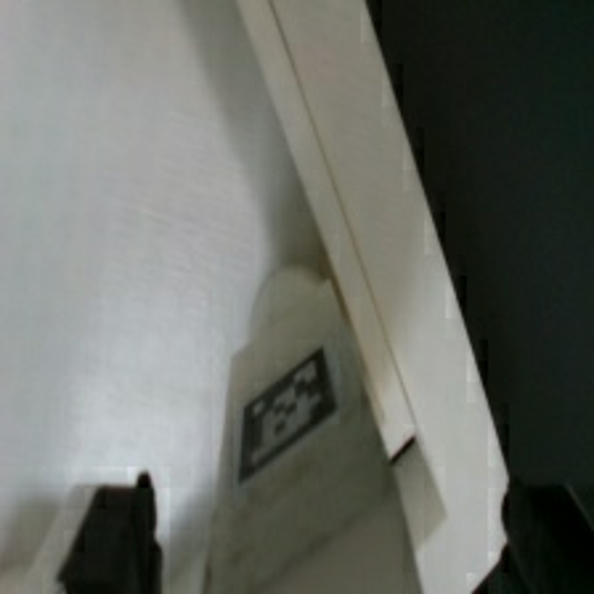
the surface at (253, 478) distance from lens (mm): 84
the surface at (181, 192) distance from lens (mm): 138
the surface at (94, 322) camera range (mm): 140
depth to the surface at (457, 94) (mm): 144
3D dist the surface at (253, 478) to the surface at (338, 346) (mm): 29
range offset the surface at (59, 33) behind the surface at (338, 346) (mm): 27
